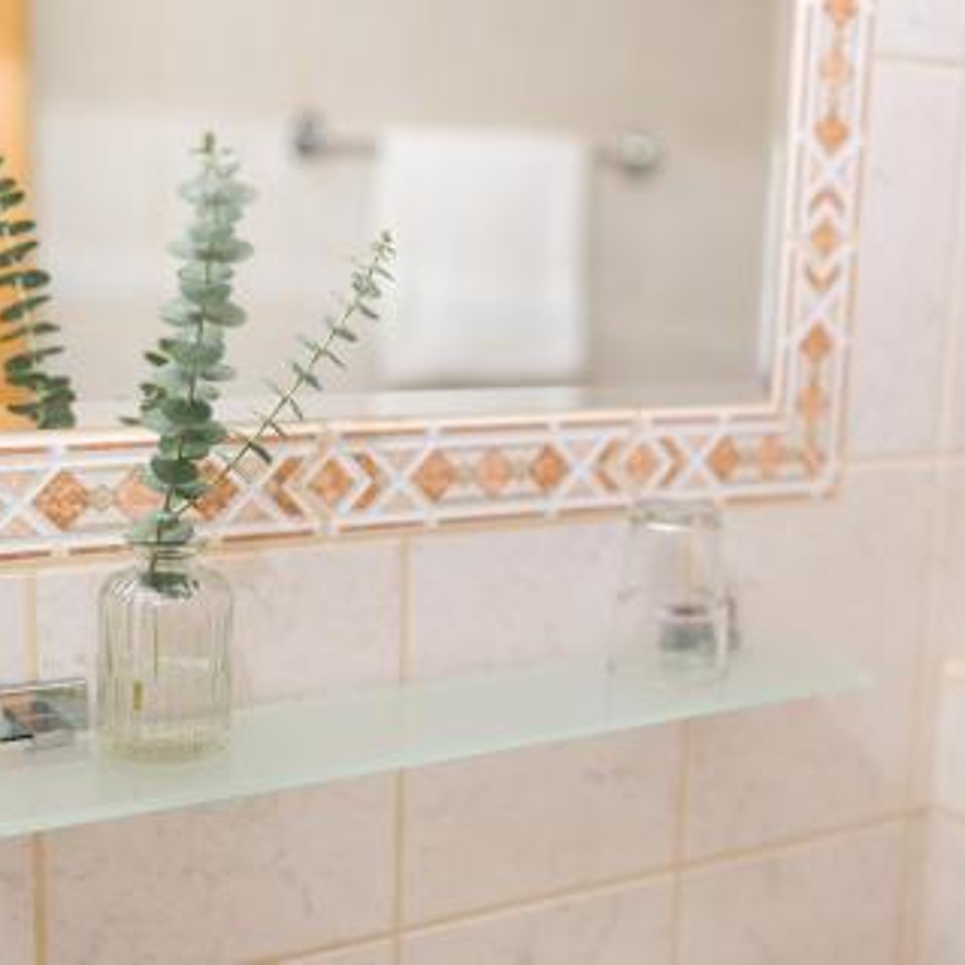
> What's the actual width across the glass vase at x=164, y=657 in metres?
Around 0.07 m
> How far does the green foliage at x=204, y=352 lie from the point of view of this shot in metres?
Around 1.37 m
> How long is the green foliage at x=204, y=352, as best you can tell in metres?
Around 0.22 m
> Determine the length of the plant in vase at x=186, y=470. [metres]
Around 0.31 m
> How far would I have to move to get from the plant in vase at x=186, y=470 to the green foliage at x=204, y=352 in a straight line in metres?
Around 0.06 m
